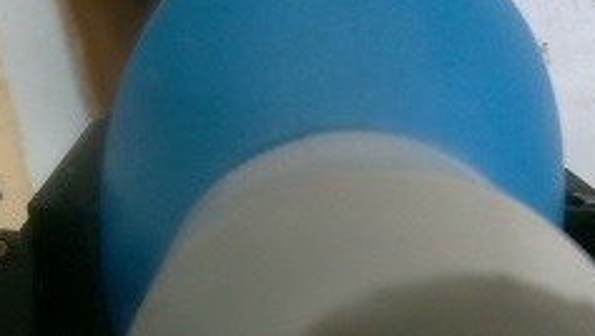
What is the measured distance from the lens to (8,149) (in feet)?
1.467

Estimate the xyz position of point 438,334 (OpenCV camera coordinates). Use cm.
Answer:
(1.4, 1.6, 5.6)

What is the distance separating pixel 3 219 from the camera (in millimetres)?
462

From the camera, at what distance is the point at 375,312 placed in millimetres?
55

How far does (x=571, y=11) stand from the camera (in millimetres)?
410

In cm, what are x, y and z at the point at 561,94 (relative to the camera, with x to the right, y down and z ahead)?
(19.5, -5.6, 42.4)

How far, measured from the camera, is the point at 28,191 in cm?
45.5

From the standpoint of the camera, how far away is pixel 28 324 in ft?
0.223

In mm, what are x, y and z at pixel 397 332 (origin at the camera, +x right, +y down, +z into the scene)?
(10, 16, 56)

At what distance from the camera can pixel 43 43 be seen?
0.414m

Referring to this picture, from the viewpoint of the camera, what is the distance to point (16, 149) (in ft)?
1.466

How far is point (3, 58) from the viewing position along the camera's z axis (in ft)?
1.368
